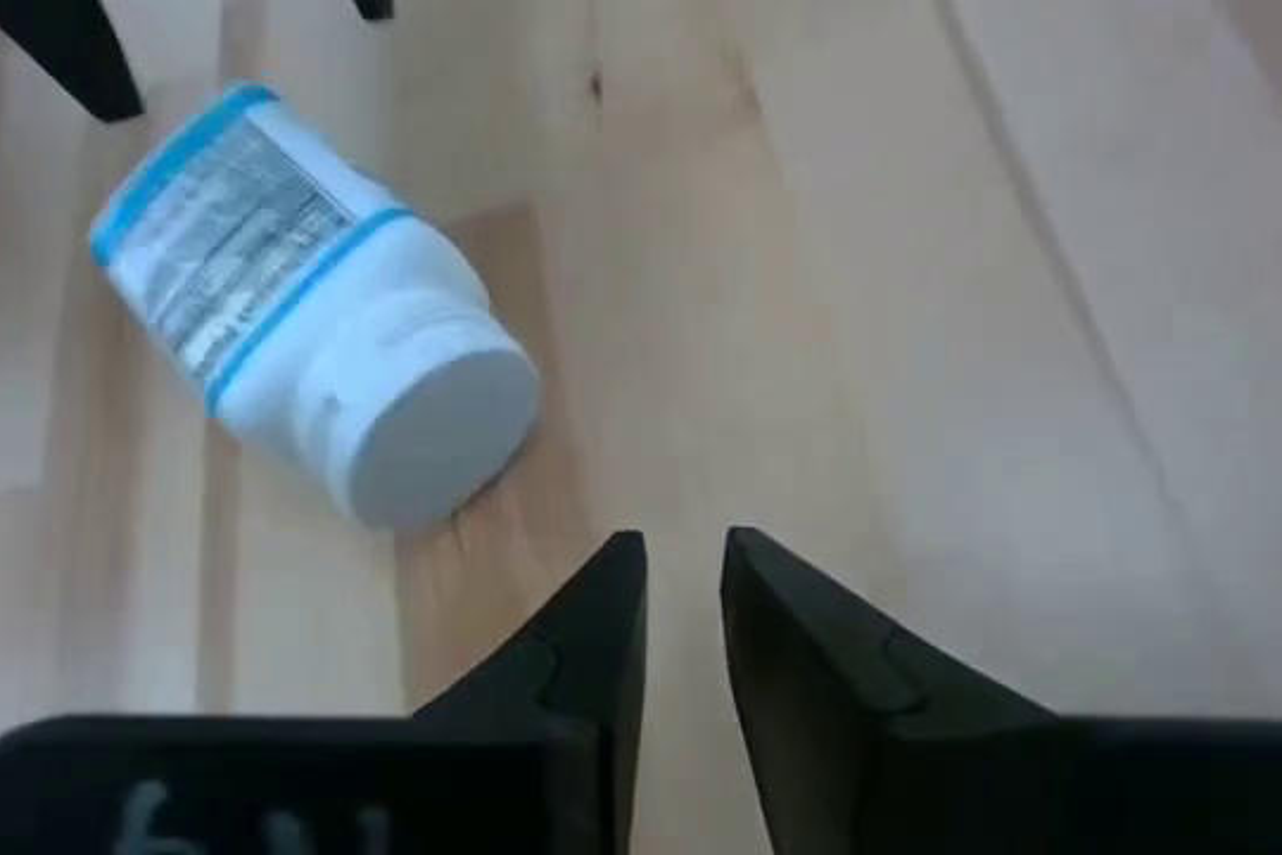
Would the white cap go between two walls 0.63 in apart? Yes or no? No
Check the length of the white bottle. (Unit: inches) About 3.3 in
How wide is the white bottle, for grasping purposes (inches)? About 1.8 in
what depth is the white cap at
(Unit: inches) About 4.8 in
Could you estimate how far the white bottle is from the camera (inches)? About 4.8 in
